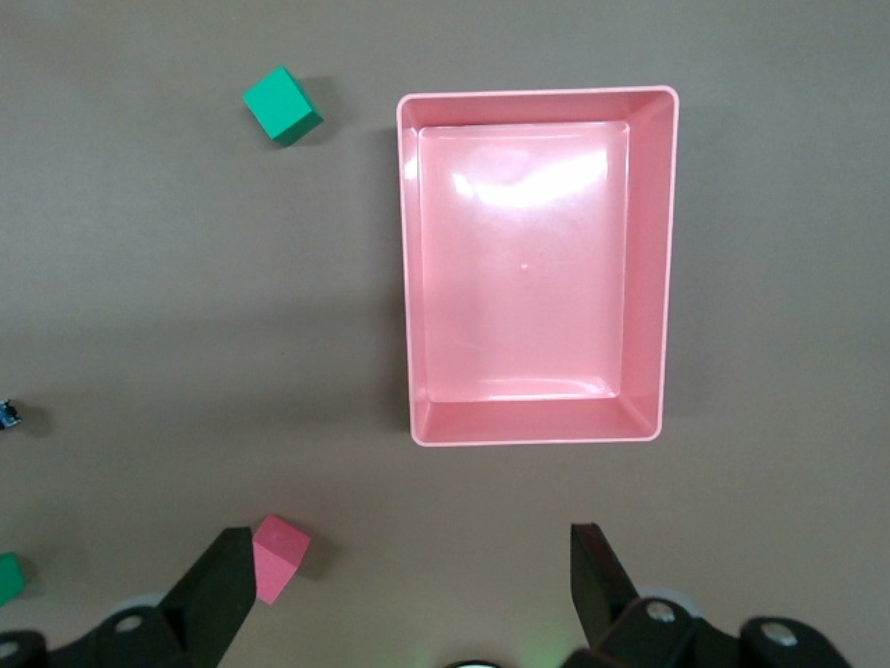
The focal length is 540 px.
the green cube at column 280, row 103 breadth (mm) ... 50
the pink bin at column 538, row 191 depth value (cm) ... 56.5
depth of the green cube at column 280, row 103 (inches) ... 19.9
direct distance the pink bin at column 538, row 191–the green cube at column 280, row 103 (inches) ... 10.6
